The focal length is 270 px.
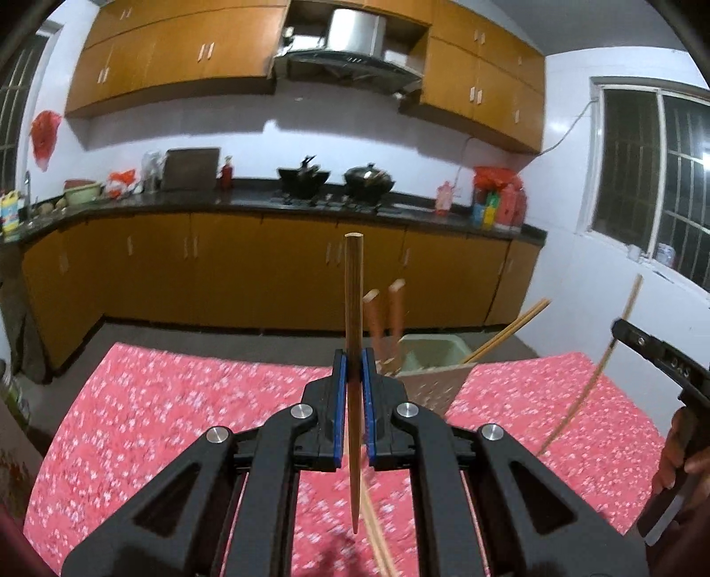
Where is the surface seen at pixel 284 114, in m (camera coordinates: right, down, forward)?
(-0.473, -1.169, 1.537)

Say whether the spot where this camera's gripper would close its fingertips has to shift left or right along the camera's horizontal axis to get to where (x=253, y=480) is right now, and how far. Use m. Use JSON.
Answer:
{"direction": "left", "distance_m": 0.024}

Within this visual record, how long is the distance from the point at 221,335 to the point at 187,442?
4.402ft

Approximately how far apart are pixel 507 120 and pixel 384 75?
0.960 metres

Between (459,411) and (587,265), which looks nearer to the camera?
(459,411)

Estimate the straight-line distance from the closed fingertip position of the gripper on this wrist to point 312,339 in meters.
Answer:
1.534

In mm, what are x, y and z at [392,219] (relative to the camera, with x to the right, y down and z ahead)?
(204, -364, 1418)

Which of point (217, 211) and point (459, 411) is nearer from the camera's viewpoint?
point (459, 411)

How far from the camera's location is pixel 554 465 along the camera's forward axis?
0.284 metres

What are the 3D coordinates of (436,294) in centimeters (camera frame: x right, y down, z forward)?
(51.9, 3.6, 168.6)

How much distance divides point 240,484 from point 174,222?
4.794 ft

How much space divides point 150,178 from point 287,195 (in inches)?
40.54

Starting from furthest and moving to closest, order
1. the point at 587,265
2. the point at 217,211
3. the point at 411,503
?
the point at 587,265
the point at 217,211
the point at 411,503

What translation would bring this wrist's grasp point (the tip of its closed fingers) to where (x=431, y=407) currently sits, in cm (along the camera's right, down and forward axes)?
(10.3, 12.4, 20.1)

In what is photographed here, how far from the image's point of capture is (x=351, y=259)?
9.9 cm

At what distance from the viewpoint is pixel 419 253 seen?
5.036 ft

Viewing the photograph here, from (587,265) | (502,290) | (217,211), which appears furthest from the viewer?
(502,290)

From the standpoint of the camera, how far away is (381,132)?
5.651 feet

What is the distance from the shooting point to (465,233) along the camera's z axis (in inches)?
61.07

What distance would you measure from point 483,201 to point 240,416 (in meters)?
2.224

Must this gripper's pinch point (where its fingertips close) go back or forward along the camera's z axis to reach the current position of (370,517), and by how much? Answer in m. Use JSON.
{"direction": "forward", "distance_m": 0.100}

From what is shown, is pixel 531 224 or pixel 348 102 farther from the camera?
pixel 531 224

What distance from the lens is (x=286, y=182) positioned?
1450 mm

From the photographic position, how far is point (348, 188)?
1.601m

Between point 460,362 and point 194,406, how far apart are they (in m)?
0.381

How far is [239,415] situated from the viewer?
13.40 inches

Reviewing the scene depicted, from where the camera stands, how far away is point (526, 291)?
1.879m
